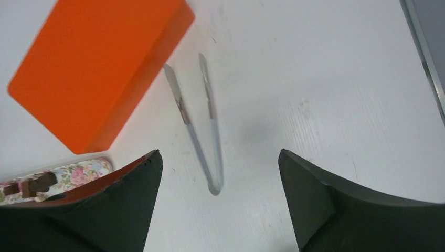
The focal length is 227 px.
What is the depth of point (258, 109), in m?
0.392
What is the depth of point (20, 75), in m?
0.410
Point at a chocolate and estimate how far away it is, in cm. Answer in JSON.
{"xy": [32, 184], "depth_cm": 47.0}
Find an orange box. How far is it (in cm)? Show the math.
Pixel: (94, 68)
Opposite edges: (46, 20), (147, 89)
Size in pixels = √((147 − 46)² + (89 − 20)²) = 122 px
Actual size ≈ 21.2 cm
Depth = focal length × actual size ÷ size in pixels = 227 × 21.2 ÷ 122 = 39.4 cm
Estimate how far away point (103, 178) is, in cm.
9.5
